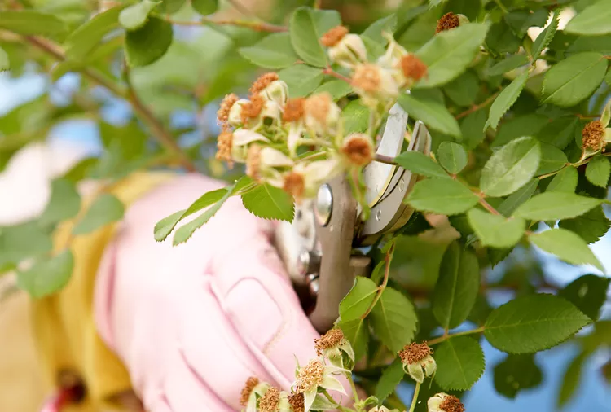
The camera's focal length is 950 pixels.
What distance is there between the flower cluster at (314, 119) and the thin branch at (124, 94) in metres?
0.323 m

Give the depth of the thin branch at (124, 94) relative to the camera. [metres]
0.680 m

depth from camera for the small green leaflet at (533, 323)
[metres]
0.482 m

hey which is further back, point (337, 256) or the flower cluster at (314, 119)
point (337, 256)

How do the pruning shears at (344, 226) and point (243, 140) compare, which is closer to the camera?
point (243, 140)

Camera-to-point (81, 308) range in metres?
0.648 m

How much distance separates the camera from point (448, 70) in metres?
0.416 m

